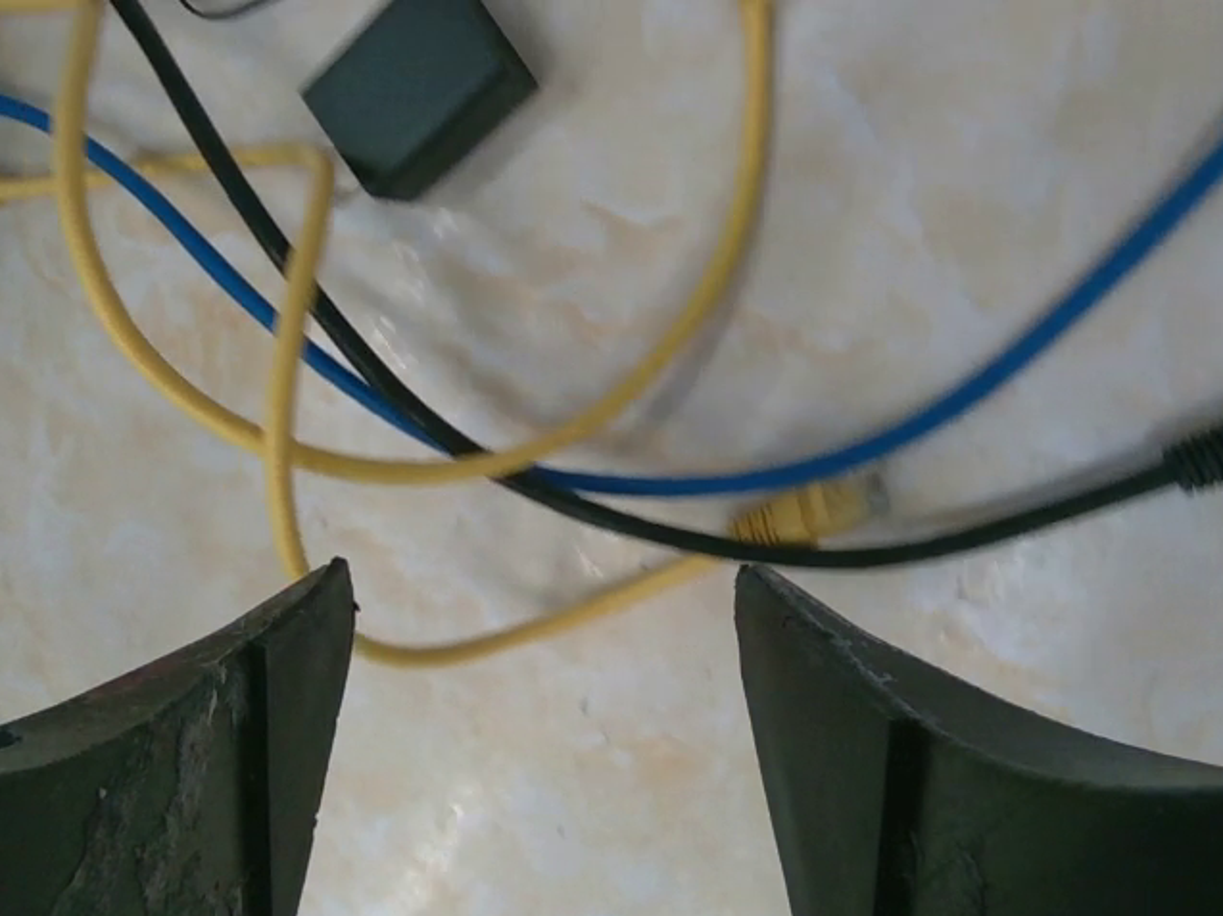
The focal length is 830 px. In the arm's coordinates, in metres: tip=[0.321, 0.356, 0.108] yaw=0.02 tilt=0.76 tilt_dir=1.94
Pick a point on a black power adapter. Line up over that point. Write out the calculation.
Black power adapter: at (425, 81)
Going straight down, the gripper lands at: (627, 507)
Offset right in the image ≈ -0.051 m
Offset up in the image ≈ 0.104 m
Image right, in the arm's axes = (cos(yaw), sin(yaw)) = (cos(0.02), sin(0.02)) = (1.000, 0.020)
Image up, in the arm's axes = (-sin(yaw), cos(yaw)) = (-0.020, 1.000)
Move = offset right × image right + offset up × image up = -0.051 × (1.000, 0.020) + 0.104 × (-0.020, 1.000) = (-0.053, 0.103) m
New position = tip + move = (0.321, 0.356) + (-0.053, 0.103) = (0.268, 0.459) m
Length of the move = √((-0.053)² + 0.103²) = 0.116 m
Lined up before moving (within 0.02 m)? 0.116 ≥ 0.02, so no
